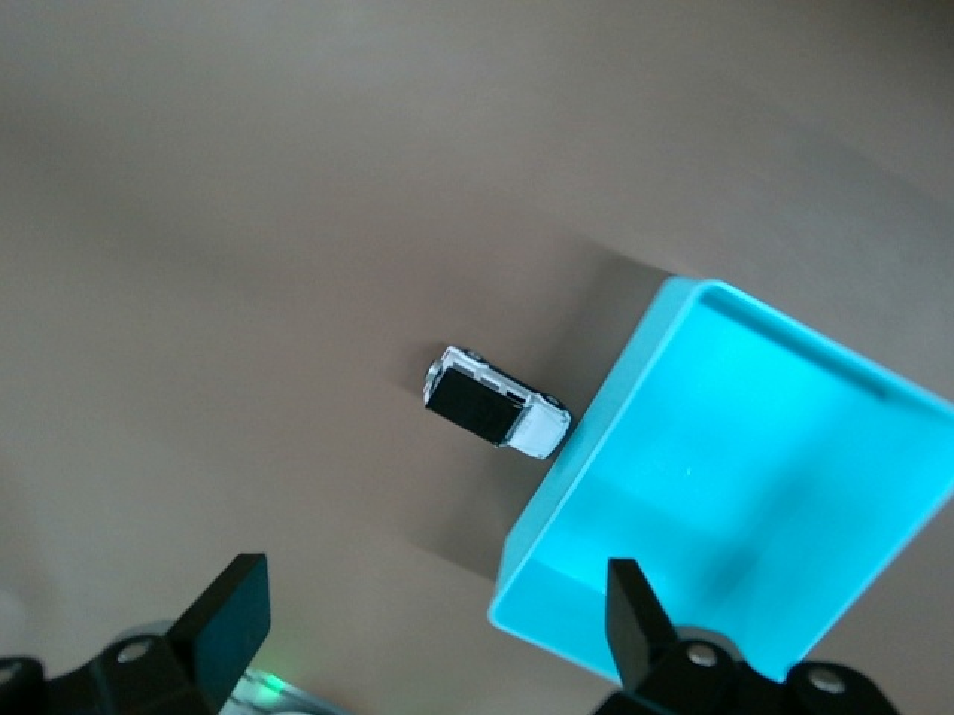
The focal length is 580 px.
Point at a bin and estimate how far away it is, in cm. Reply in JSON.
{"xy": [746, 492], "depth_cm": 45.4}
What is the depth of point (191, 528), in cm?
49.5
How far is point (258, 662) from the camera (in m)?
0.533
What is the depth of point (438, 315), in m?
0.422
